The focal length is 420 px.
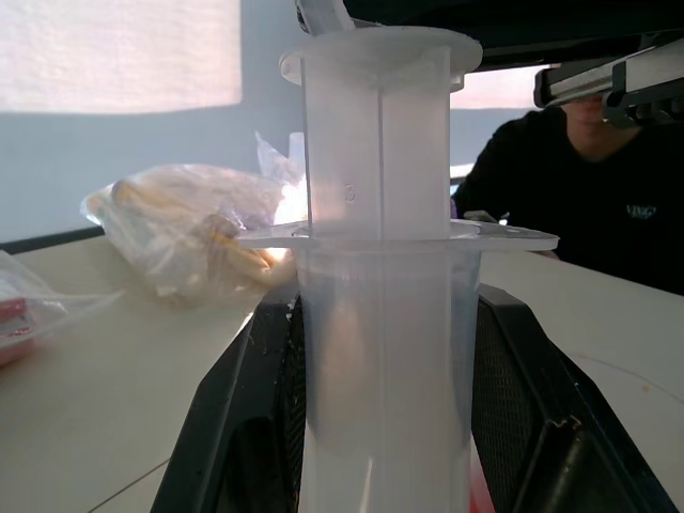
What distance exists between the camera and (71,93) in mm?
691

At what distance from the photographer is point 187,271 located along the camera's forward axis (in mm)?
434

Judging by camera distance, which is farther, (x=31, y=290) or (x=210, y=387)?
(x=31, y=290)

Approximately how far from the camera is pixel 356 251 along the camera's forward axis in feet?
0.246

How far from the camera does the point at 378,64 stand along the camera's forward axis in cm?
7.1

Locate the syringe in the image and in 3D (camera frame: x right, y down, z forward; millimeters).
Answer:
(379, 322), at (7, 12, 77)

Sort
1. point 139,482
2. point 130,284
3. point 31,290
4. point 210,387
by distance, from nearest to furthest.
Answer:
point 210,387 < point 139,482 < point 31,290 < point 130,284

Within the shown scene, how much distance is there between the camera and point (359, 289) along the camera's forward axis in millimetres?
76

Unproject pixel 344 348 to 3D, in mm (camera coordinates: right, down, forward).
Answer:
(1, 17, 80)

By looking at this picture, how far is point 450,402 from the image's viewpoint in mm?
82

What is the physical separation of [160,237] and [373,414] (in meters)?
0.430

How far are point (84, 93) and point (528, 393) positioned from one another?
848mm

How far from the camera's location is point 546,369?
0.208 feet

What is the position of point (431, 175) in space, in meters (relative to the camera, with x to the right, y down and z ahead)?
(0.016, -0.015, 0.074)

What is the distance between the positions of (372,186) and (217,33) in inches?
35.27

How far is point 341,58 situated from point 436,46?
0.016 meters

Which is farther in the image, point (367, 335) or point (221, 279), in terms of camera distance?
point (221, 279)

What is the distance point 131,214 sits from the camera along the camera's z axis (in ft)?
1.683
